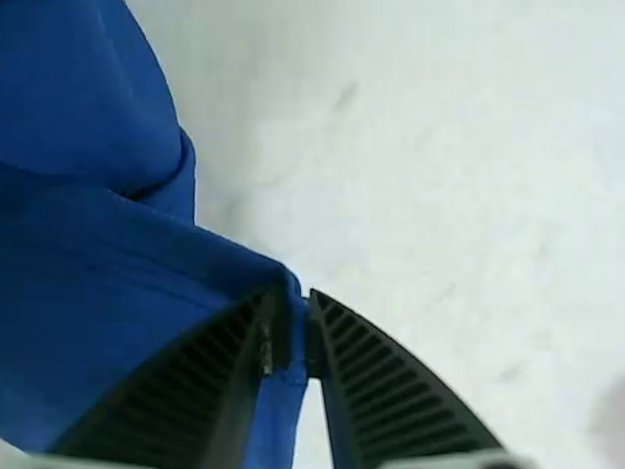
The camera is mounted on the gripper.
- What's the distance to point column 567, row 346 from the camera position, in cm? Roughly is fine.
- 19 cm
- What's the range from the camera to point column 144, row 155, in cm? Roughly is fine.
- 16 cm
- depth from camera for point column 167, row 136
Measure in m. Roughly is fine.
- 0.16 m
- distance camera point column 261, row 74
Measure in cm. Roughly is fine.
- 16 cm
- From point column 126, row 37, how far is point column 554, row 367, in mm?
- 168 mm
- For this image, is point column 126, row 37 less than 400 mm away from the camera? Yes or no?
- yes
